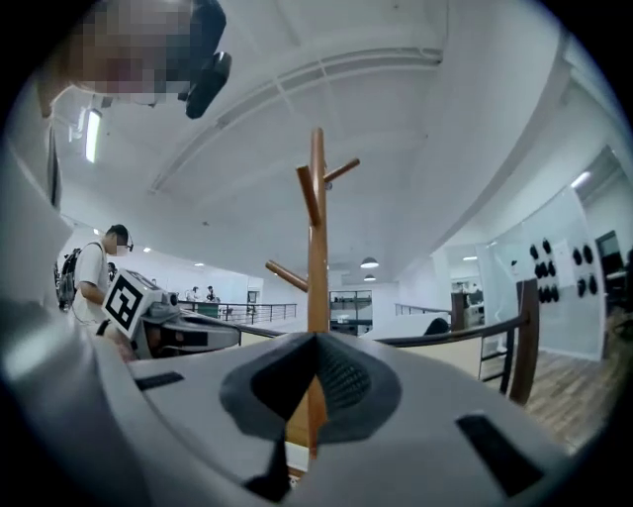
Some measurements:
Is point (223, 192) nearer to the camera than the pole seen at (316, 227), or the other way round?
The pole seen at (316, 227).
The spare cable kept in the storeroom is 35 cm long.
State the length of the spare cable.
The spare cable is 35 cm long.
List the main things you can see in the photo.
Wooden peg stand, gripper, people, black-and-white marker, railings, ceiling lights
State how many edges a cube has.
A cube has 12 edges.
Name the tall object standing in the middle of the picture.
It is a wooden stand with angled pegs, like a coat rack.
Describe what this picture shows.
A fisheye view from a gripper shows a wooden stand with pegs in a bright white indoor space, with people and railings around it.
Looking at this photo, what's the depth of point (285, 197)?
3.23 m.
